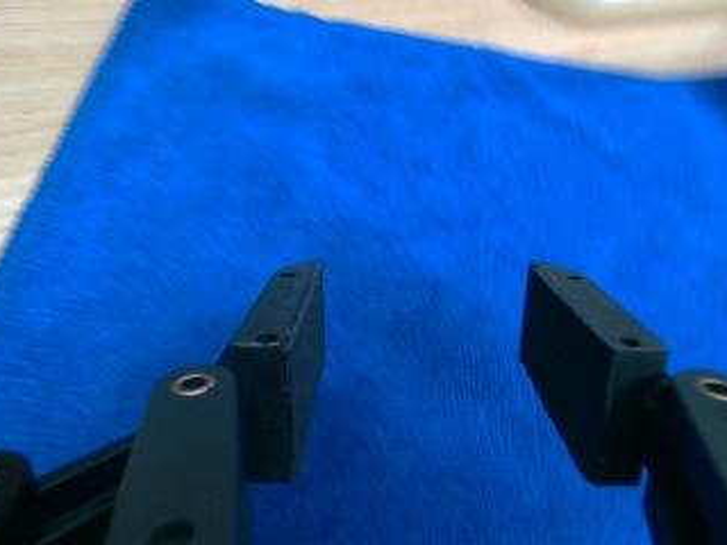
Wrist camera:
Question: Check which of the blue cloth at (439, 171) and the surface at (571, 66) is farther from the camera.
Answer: The surface at (571, 66).

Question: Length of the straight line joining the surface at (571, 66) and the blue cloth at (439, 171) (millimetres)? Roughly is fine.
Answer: 101mm.

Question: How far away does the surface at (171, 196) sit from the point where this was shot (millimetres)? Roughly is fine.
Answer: 162mm.

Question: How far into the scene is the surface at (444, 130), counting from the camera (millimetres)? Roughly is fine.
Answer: 190mm.

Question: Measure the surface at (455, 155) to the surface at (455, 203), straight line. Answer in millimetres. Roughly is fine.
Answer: 22mm.

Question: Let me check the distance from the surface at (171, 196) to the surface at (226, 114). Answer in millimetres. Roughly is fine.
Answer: 38mm.

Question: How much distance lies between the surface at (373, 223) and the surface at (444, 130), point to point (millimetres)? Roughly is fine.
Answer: 53mm.

